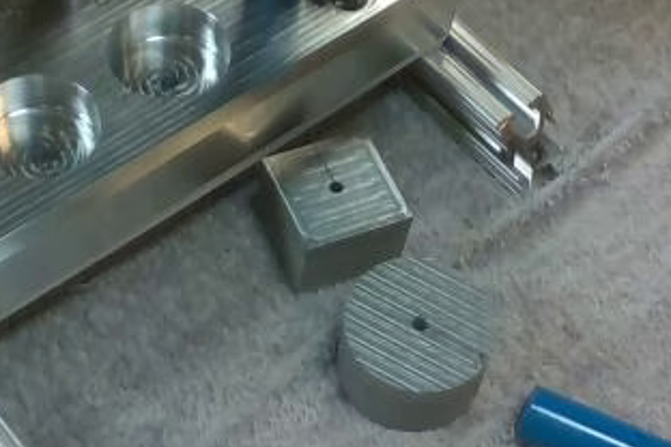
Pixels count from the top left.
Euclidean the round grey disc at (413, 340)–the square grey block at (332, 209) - 0.053 m
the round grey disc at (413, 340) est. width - 0.045 m
